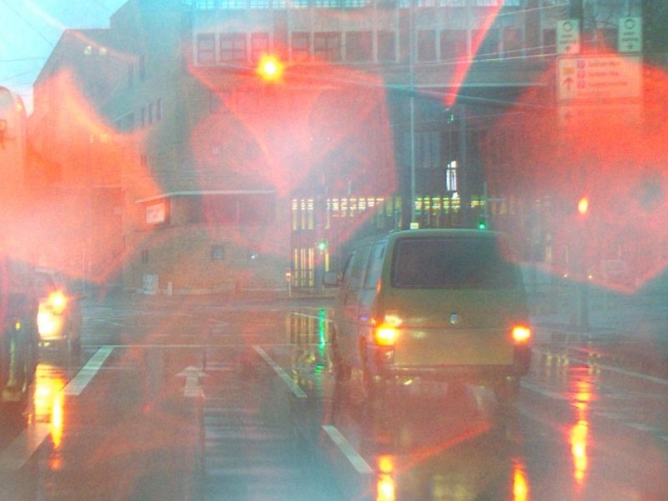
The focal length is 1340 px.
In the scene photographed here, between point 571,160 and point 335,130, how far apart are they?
6.31m

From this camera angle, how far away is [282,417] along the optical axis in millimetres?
14339

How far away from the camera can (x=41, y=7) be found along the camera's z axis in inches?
354

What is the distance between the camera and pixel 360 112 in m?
36.8

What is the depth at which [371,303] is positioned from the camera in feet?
48.4

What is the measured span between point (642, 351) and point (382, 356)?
74.8ft

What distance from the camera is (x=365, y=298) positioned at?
14.6m

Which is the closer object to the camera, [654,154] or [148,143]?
[148,143]

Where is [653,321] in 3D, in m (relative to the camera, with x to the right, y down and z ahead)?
(8.38, 1.79, 35.85)

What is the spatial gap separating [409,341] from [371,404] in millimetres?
854

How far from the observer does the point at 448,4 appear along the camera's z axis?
36.2 metres

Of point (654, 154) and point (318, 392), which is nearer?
point (318, 392)

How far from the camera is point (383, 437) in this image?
1445 cm

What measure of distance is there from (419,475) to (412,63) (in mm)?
22991

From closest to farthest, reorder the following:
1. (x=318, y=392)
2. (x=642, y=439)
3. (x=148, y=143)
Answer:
(x=148, y=143) < (x=318, y=392) < (x=642, y=439)

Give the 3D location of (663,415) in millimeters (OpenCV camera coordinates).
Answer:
(8572, 4106, 35608)

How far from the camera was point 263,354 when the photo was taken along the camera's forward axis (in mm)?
14540

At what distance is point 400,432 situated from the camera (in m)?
14.5

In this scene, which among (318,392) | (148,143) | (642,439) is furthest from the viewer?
(642,439)

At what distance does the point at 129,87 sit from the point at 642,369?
28.6m

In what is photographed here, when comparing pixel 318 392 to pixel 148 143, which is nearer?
pixel 148 143

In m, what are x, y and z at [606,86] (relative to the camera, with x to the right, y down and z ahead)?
(7.17, -4.11, 36.01)

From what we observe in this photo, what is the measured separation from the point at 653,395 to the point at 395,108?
9958mm
